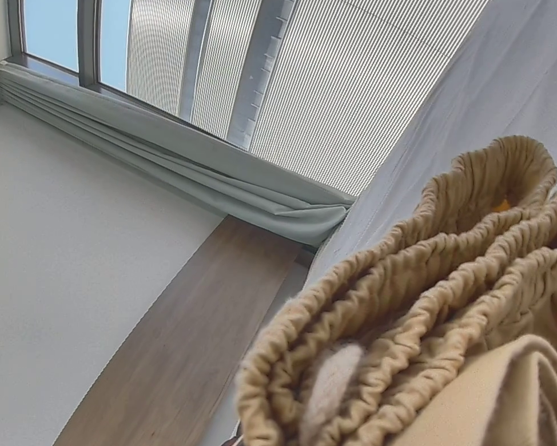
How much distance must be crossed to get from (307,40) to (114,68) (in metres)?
1.10

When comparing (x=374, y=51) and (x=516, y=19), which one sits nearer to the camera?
(x=516, y=19)

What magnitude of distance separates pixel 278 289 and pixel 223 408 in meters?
0.52

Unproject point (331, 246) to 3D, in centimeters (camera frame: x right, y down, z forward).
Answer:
(18.9, 8.4, 105.1)

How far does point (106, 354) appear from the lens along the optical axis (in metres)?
0.90

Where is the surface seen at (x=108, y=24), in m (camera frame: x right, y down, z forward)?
(-0.886, -1.035, 1.297)

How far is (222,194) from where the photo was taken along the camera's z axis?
1316mm

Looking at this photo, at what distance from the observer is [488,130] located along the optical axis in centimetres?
26.8

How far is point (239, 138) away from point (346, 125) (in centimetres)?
48.2

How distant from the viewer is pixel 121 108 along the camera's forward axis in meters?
1.32

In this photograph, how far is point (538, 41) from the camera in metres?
0.23

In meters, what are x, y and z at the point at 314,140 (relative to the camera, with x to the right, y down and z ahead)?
(0.141, -0.330, 1.172)

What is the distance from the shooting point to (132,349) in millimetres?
910

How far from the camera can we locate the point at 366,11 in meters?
0.85

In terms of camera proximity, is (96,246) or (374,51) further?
(96,246)

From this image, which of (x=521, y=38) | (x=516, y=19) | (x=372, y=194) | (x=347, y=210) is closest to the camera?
(x=521, y=38)

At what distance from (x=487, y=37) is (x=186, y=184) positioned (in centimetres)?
123.4

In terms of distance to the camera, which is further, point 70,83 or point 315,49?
point 70,83

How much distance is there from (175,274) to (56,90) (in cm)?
126.3

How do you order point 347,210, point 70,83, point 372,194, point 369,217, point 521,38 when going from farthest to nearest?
point 70,83 > point 347,210 > point 372,194 > point 369,217 > point 521,38

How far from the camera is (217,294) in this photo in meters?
1.13

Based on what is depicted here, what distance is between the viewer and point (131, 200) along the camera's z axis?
1408mm

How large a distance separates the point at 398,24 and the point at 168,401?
1.42 m
